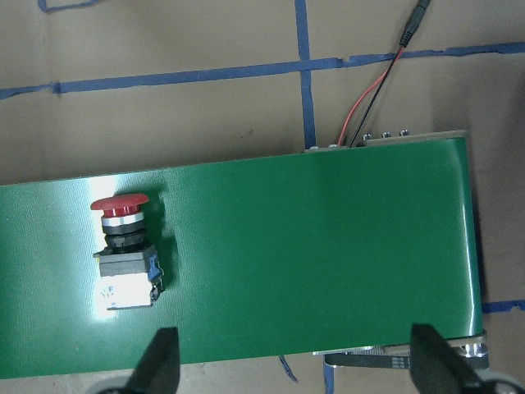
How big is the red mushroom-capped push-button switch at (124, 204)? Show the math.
Real size ≈ 3.9 cm
Endpoints: (92, 209), (147, 201)
Size in pixels = √((147 − 92)² + (209 − 201)²) = 56 px
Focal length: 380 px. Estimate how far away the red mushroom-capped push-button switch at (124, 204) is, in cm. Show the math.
Distance from the camera = focal length × real size / size in pixels = 380 × 3.9 / 56 = 26.5 cm
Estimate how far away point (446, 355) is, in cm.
12.0
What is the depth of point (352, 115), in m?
0.354
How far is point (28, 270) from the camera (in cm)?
29.6
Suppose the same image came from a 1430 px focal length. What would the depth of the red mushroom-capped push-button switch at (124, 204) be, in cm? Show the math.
Distance from the camera = focal length × real size / size in pixels = 1430 × 3.9 / 56 = 99.6 cm
